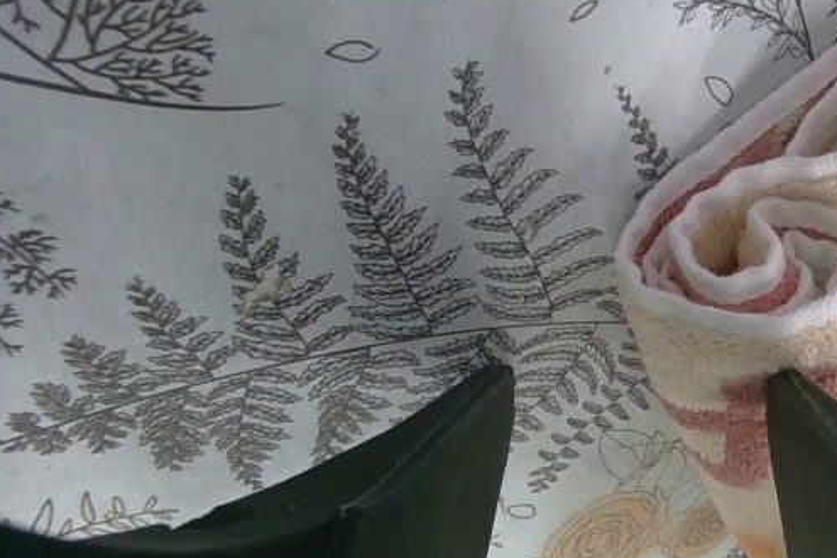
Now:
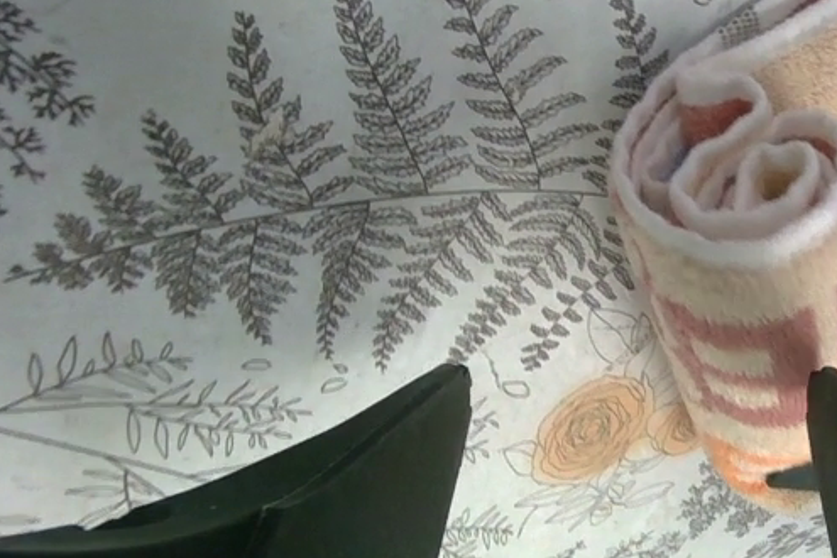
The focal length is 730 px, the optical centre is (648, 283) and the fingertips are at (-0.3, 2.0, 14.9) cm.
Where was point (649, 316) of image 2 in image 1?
[664, 432]
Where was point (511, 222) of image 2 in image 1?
[520, 355]
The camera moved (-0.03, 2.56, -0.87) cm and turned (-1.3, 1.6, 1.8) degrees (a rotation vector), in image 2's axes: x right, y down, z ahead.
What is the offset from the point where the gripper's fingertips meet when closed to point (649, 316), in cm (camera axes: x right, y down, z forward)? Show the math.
In image 1: (664, 432)
Lens distortion: small
With the camera's turn undone = (664, 432) rotated by (1.3, -1.6, -1.8) degrees = (648, 415)
Parallax in y = 415 - 316 = 99 px
Pixels from centre = 415 - 283 = 132 px
Depth = (focal length × move down - pixels from centre × move ahead) / parallax = (730 × 2.56 - 132 × (-0.87)) / 99 = (1868.8 - (-114.84)) / 99 = 1983.64 / 99 = 20.0 cm
Right of the camera = (x - centre x) × depth / focal length = (649 - 648) × 20.0 / 730 = 0.0 cm
Down from the camera = (y - centre y) × depth / focal length = (316 - 283) × 20.0 / 730 = 0.9 cm
From the fingertips = (right, down, depth) - fingertips = (0.0, 0.9, 20.0) - (-0.3, 2.0, 14.9) = (0.3, -1.1, 5.1) cm
Between the fingers? no
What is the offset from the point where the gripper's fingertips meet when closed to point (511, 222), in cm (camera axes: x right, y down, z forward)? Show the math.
In image 1: (520, 355)
Lens distortion: small
With the camera's turn undone = (520, 355) rotated by (1.3, -1.6, -1.8) degrees = (501, 343)
Parallax in y = 343 - 222 = 121 px
Pixels from centre = 343 - 283 = 60 px
Depth = (focal length × move down - pixels from centre × move ahead) / parallax = (730 × 2.56 - 60 × (-0.87)) / 121 = (1868.8 - (-52.2)) / 121 = 1921 / 121 = 15.9 cm
Right of the camera = (x - centre x) × depth / focal length = (511 - 648) × 15.9 / 730 = -3.0 cm
Down from the camera = (y - centre y) × depth / focal length = (222 - 283) × 15.9 / 730 = -1.3 cm
From the fingertips = (right, down, depth) - fingertips = (-3.0, -1.3, 15.9) - (-0.3, 2.0, 14.9) = (-2.7, -3.3, 1.0) cm
Between the fingers? no
